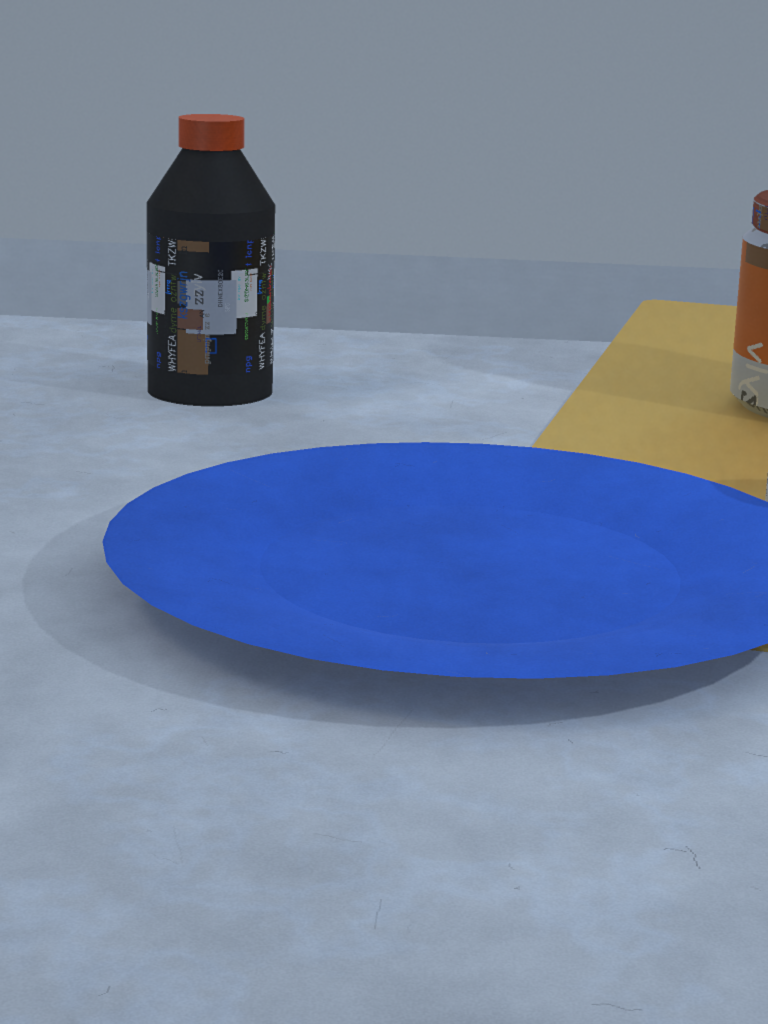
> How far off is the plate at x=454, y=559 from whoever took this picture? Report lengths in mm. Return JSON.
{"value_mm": 713}
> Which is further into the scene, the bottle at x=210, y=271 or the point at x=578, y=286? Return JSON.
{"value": "point at x=578, y=286"}
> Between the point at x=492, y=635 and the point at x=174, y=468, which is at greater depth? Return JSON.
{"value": "point at x=174, y=468"}
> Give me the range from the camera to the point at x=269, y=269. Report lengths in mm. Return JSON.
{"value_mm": 928}
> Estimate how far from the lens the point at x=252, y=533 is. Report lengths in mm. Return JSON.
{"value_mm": 726}
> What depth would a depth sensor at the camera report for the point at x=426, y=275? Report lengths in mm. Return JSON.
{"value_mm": 5185}
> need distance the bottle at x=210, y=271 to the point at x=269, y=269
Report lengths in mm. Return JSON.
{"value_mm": 32}
